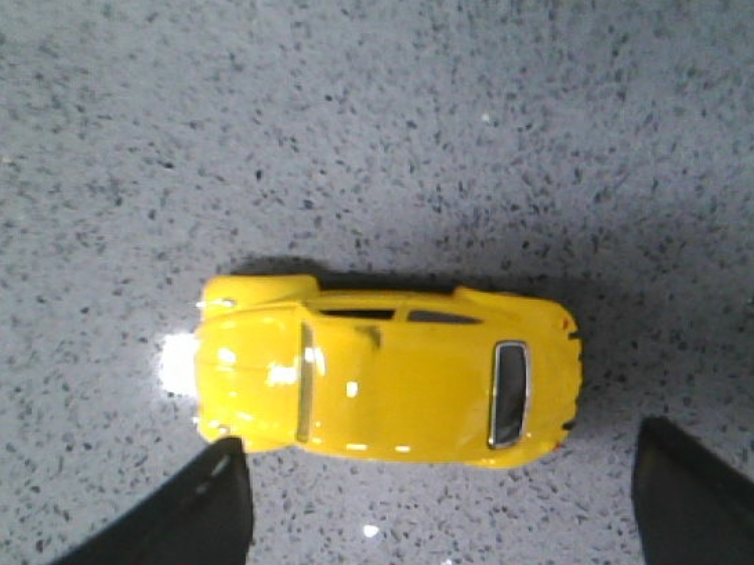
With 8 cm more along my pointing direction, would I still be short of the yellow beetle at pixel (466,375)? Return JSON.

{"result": false}

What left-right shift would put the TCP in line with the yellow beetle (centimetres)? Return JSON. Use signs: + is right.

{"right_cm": 0.4}

